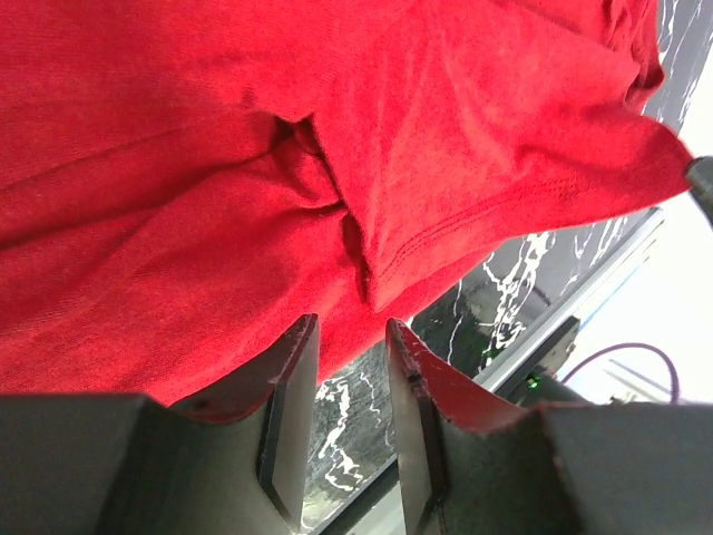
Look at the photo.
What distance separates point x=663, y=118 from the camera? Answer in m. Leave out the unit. 0.374
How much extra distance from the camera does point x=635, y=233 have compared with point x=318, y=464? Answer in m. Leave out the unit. 0.238
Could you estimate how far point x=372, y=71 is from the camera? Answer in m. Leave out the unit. 0.122
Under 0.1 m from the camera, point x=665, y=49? no
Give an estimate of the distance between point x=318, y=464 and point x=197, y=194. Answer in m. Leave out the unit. 0.184
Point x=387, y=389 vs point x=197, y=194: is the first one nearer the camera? no
